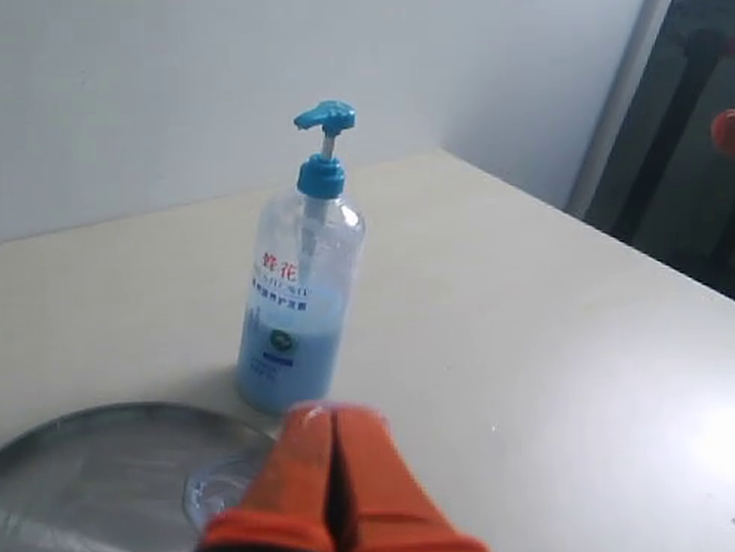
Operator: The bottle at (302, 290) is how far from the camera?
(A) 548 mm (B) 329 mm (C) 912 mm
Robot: A
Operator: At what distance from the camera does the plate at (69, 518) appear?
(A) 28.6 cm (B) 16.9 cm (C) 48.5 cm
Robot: C
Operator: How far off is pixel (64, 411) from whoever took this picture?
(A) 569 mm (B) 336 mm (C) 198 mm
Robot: A
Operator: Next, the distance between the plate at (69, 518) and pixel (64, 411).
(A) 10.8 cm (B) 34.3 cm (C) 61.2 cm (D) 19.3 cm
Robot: A
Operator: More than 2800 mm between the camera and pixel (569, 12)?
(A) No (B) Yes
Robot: A
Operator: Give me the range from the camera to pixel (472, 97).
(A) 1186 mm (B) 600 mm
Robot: A
